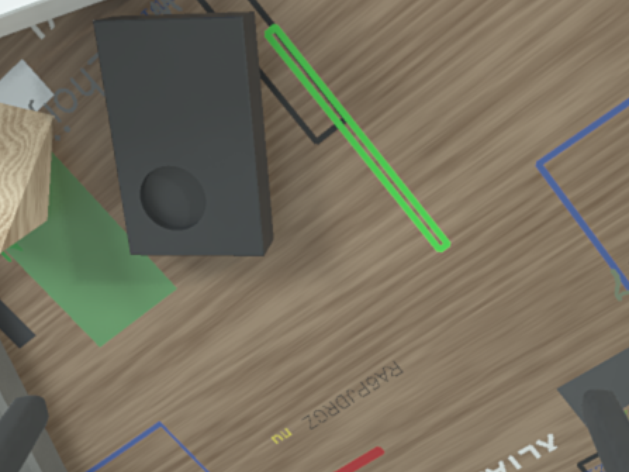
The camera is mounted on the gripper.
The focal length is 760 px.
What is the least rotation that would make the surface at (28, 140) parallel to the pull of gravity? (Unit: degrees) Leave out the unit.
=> 51
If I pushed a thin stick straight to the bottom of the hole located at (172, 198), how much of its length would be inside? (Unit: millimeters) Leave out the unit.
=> 4
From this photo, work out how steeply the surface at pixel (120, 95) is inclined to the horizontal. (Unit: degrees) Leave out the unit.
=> 0
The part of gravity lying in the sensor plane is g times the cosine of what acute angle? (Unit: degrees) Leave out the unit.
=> 67
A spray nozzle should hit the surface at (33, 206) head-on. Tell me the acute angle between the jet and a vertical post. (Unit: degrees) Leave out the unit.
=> 90
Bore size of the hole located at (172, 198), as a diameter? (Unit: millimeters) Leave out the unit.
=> 25
